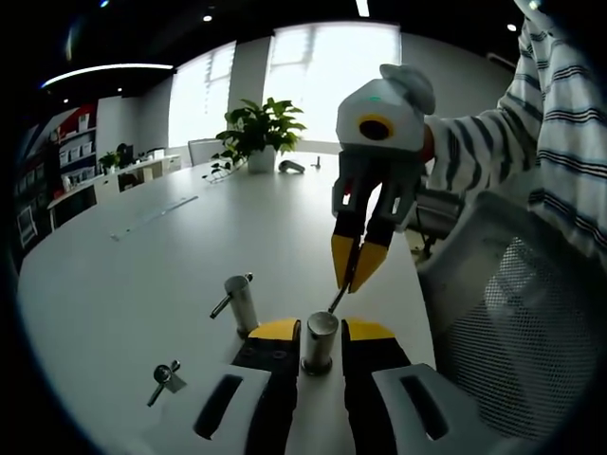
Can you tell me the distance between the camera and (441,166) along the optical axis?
7.82 inches

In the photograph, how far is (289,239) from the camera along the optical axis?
13.42 inches

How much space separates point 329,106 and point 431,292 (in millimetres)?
2502

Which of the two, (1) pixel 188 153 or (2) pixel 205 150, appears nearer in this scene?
(2) pixel 205 150

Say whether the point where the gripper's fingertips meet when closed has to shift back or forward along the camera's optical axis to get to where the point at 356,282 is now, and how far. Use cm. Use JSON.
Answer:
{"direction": "forward", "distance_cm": 4.5}

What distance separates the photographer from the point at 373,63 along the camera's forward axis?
68.39 inches

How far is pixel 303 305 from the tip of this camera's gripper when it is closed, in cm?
9.9

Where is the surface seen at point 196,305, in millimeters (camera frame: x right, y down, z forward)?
(-136, 84, 186)

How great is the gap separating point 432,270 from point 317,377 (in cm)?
21.0

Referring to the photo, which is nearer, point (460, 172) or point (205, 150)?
point (460, 172)

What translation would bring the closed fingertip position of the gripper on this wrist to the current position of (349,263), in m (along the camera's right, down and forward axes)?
(0.024, -0.032, 0.051)

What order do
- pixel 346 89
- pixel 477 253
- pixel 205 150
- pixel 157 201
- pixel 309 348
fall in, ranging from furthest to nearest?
pixel 346 89 > pixel 205 150 > pixel 157 201 > pixel 477 253 > pixel 309 348

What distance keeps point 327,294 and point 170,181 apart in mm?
898

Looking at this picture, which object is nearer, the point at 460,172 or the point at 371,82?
the point at 371,82

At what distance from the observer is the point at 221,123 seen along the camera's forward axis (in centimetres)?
263.4

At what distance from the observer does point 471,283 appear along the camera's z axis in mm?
193

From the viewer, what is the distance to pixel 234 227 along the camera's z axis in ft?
1.189

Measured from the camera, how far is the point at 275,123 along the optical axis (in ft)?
2.579

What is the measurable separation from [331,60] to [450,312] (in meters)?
2.791

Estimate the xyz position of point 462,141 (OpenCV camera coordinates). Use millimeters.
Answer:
(177, -110, 179)

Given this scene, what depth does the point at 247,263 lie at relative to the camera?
0.270 meters

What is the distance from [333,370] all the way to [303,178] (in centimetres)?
72.7

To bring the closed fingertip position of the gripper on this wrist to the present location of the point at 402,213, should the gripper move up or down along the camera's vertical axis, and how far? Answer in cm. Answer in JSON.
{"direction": "up", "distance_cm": 7.4}

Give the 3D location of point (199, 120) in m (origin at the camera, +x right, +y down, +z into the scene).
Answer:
(-2.070, -1.953, 2.701)

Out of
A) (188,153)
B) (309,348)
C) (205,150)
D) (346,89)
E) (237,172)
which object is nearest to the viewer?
(309,348)

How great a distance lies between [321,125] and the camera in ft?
7.446

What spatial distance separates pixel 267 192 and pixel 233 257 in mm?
337
